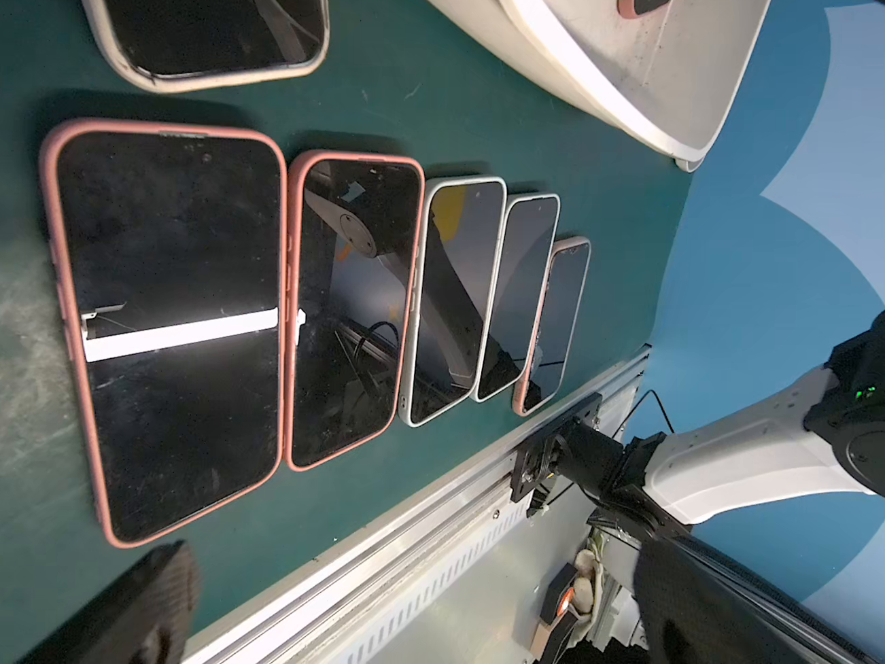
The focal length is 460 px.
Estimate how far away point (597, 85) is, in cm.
18.9
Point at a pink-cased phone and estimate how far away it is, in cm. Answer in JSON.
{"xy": [89, 124], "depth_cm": 12.9}
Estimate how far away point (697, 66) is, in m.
0.35
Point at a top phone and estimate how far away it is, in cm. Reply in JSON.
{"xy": [356, 195], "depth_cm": 20.5}
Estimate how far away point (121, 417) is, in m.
0.16
